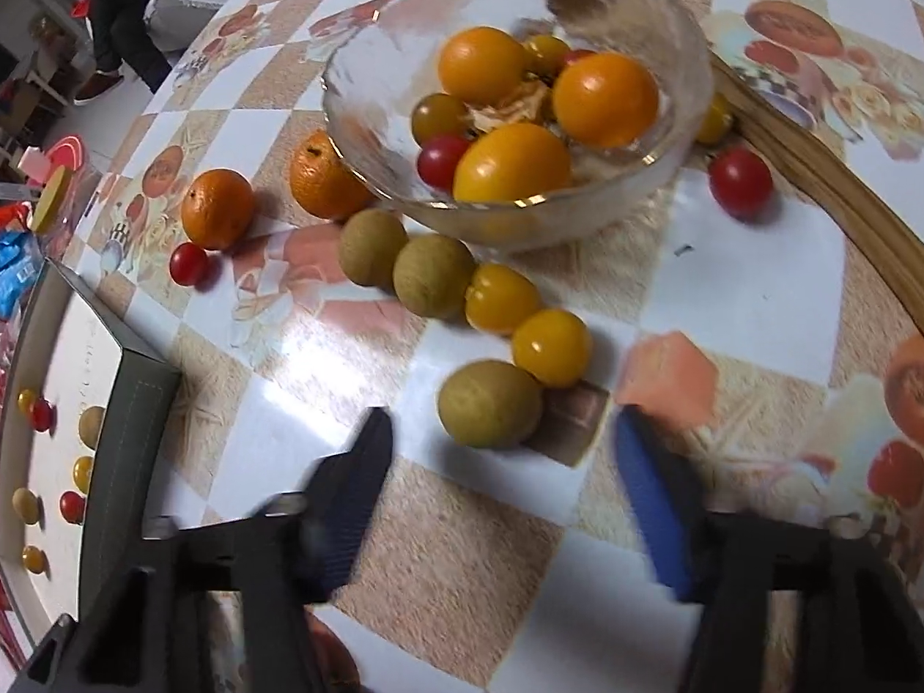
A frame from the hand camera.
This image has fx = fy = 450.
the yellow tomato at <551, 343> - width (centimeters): 2
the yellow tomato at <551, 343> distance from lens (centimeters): 12
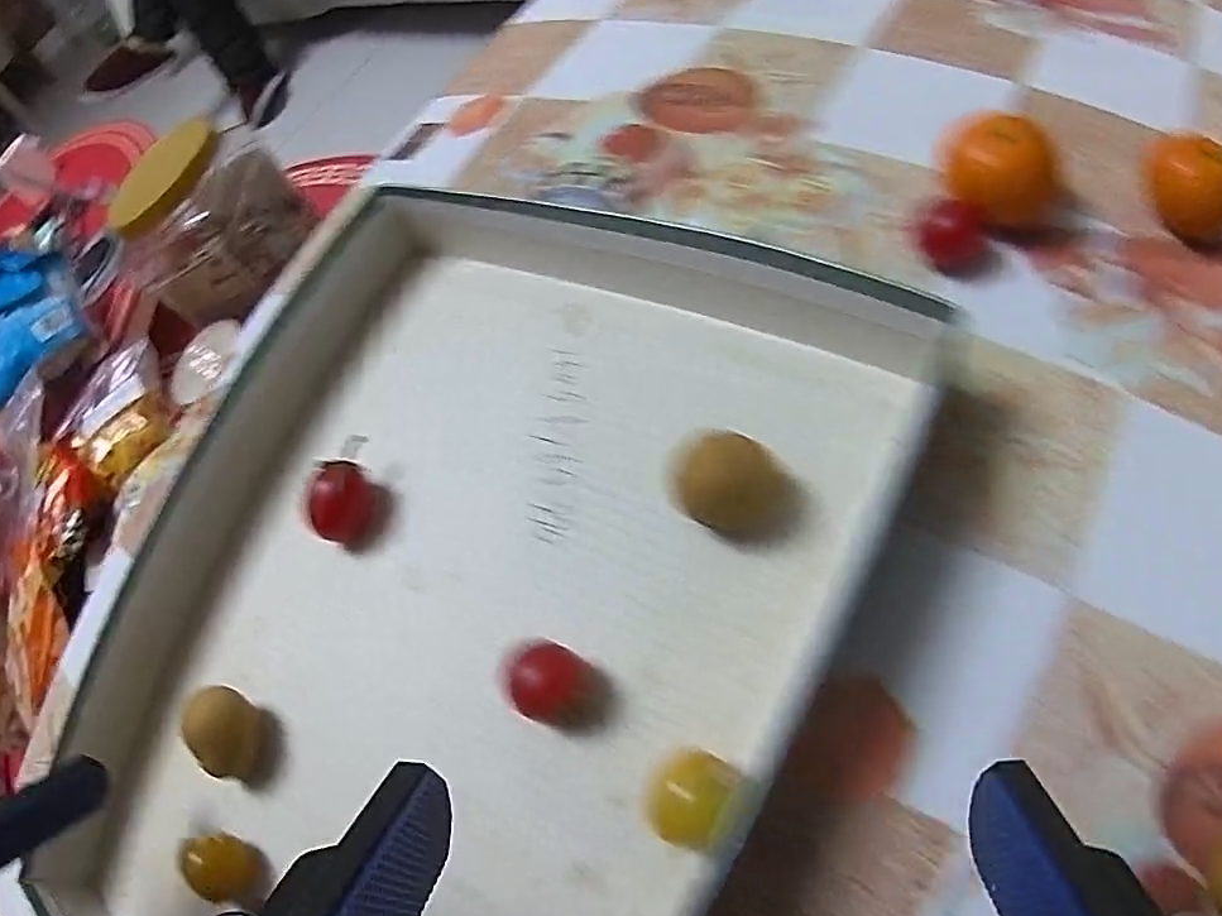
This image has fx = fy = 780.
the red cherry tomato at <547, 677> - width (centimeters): 2
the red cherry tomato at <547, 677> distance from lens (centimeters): 18
